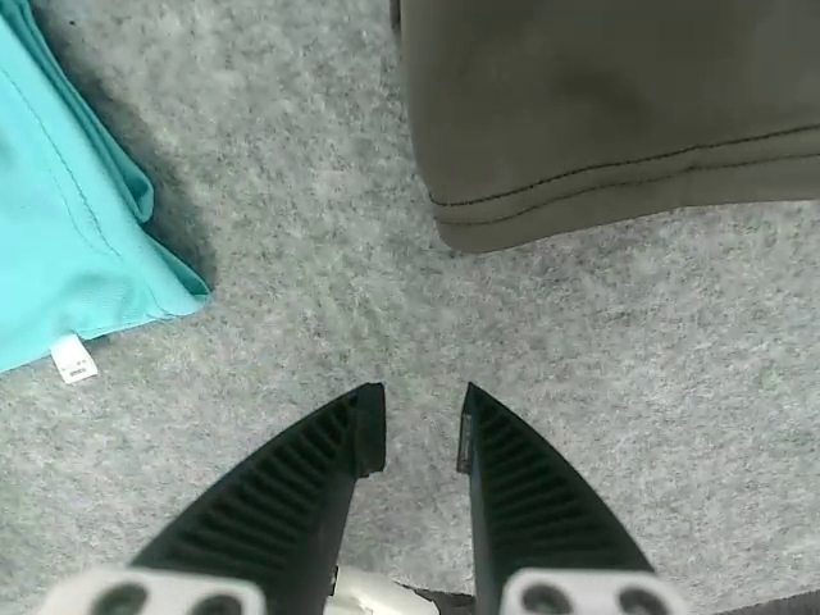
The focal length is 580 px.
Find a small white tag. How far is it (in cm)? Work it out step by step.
Pixel: (74, 364)
Edges: (62, 339), (83, 379)
Size in pixels = √((83 − 62)² + (379 − 339)²) = 45 px
Real size ≈ 1.5 cm
Depth = focal length × real size ÷ size in pixels = 580 × 1.5 ÷ 45 = 19.3 cm
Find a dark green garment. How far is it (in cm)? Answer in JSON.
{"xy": [565, 115], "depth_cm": 14.2}
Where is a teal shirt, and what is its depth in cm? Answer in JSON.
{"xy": [83, 272], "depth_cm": 18.9}
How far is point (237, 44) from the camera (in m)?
0.15
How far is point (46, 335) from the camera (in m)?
0.20
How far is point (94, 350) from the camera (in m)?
0.21
